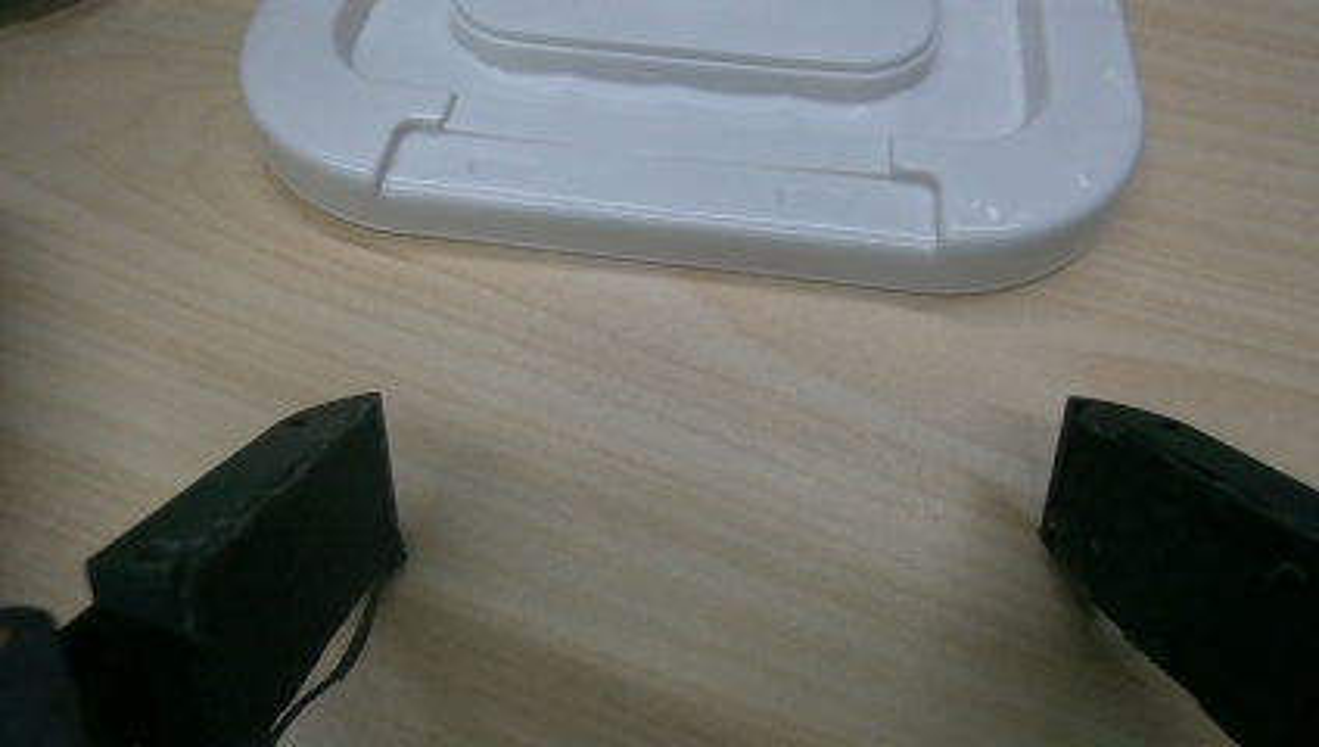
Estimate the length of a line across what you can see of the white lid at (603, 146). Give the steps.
Actual size ≈ 15.0 cm
Endpoints: (269, 146), (1140, 146)
Size in the image = 1140 - 269 = 871 px
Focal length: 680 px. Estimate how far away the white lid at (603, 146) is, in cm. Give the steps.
Depth = focal length · actual size / size in the image = 680 · 15.0 / 871 = 11.7 cm
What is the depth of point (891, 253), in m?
0.110
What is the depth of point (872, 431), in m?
0.105
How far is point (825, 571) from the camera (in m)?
0.095
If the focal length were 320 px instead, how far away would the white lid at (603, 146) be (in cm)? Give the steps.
Depth = focal length · actual size / size in the image = 320 · 15.0 / 871 = 5.5 cm
